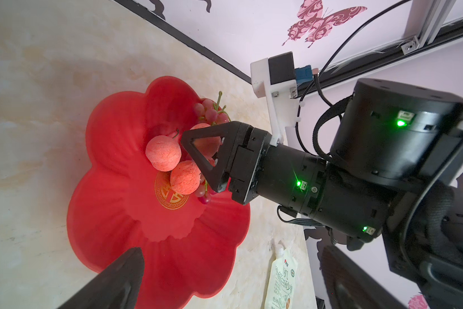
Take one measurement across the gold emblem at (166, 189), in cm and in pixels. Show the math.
Actual size ≈ 5.4 cm
Edges: (156, 177), (181, 207)
Size in pixels = sqrt((181 - 156)^2 + (207 - 177)^2) = 39 px
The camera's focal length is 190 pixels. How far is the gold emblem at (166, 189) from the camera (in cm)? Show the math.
Depth = focal length * actual size / size in pixels = 190 * 5.4 / 39 = 26.3 cm
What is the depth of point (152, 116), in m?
0.235
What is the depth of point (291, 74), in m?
0.189
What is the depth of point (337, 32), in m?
0.501
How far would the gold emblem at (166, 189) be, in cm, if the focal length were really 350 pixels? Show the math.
Depth = focal length * actual size / size in pixels = 350 * 5.4 / 39 = 48.5 cm
